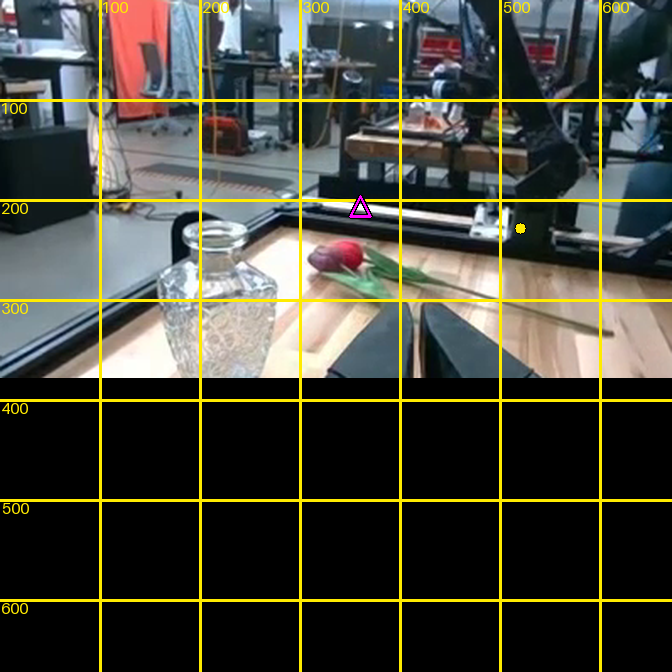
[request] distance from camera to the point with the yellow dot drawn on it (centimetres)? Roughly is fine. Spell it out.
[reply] Seventy-three centimetres.
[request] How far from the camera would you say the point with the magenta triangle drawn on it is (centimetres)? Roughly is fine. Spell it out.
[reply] Ninety centimetres.
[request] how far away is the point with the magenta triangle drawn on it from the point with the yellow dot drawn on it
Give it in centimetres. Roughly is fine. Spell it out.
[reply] Twenty-seven centimetres.
